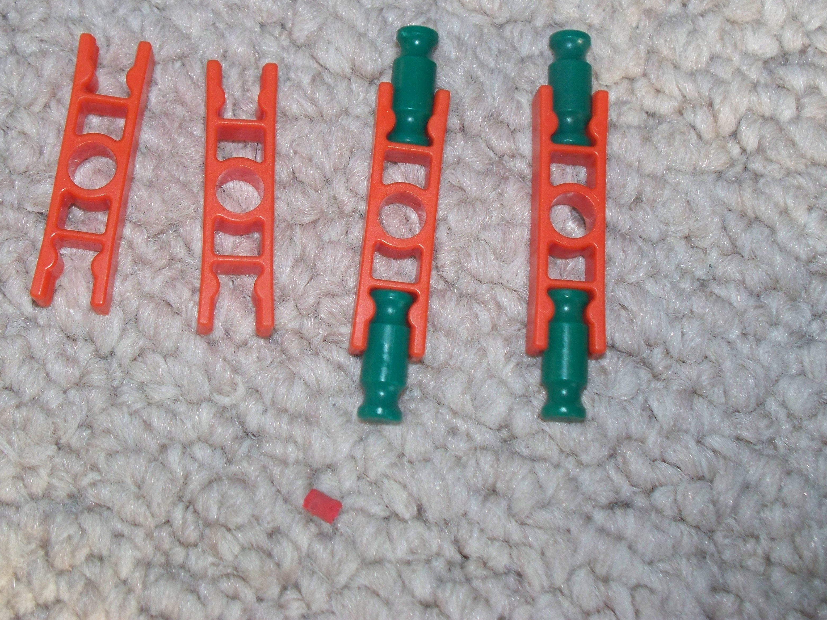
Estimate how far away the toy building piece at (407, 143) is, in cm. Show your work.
Endpoints: (422, 25), (379, 422)
Real size ≈ 5.5 cm
Size in the image = √((422 − 379)² + (422 − 25)²) = 399 px
Focal length ≈ 1440 px
Depth = focal length × real size / size in the image = 1440 × 5.5 / 399 = 19.8 cm
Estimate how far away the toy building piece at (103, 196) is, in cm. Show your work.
Endpoints: (144, 41), (94, 311)
Real size ≈ 3.8 cm
Size in the image = √((144 − 94)² + (311 − 41)²) = 275 px
Depth = focal length × real size / size in the image = 1440 × 3.8 / 275 = 19.9 cm
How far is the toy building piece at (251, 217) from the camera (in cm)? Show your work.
Endpoints: (268, 62), (261, 336)
Real size ≈ 3.8 cm
Size in the image = √((268 − 261)² + (336 − 62)²) = 274 px
Depth = focal length × real size / size in the image = 1440 × 3.8 / 274 = 20.0 cm
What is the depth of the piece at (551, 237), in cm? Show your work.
Endpoints: (548, 84), (539, 353)
Real size ≈ 3.8 cm
Size in the image = √((548 − 539)² + (353 − 84)²) = 269 px
Depth = focal length × real size / size in the image = 1440 × 3.8 / 269 = 20.3 cm
